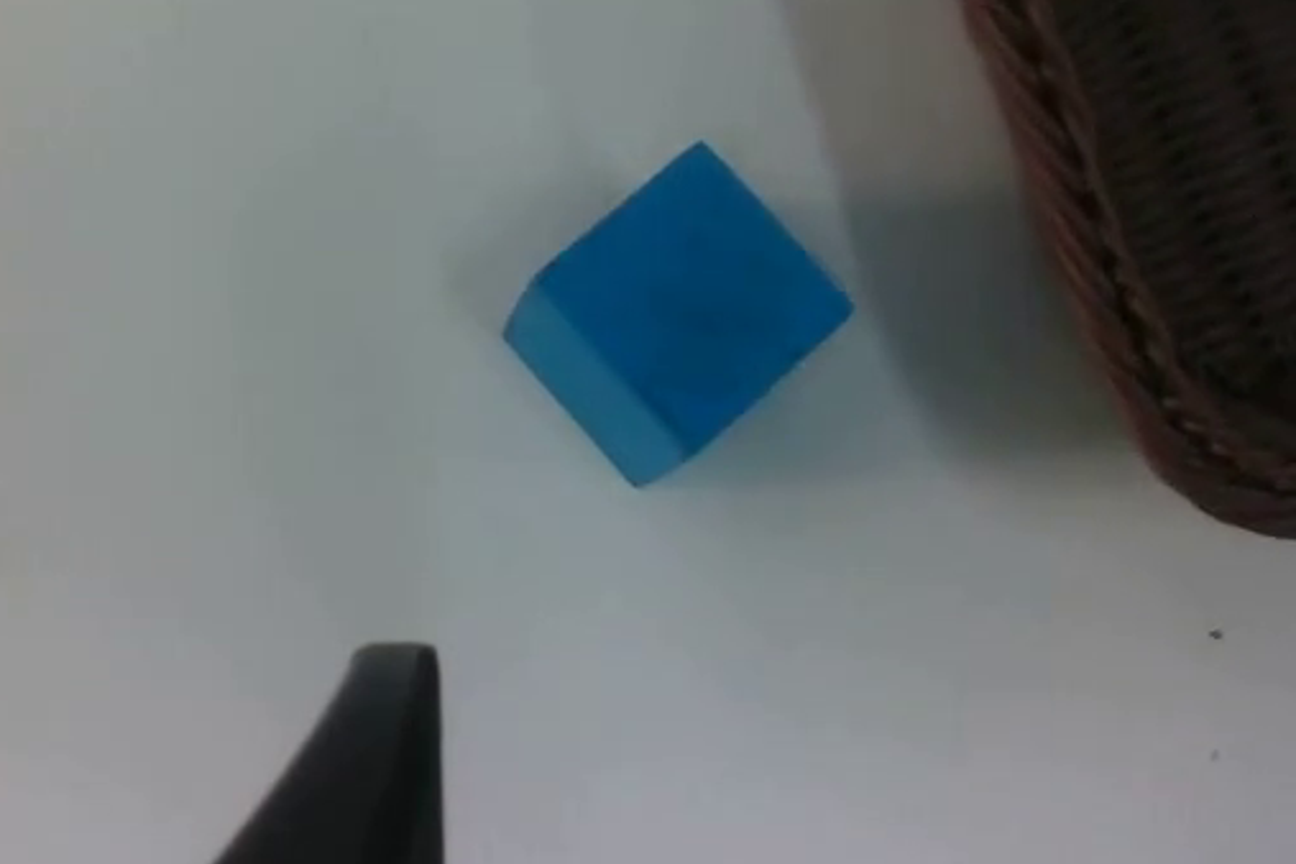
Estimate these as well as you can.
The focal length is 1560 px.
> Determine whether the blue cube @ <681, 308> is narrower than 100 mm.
Yes.
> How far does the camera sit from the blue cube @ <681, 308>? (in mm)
316 mm.
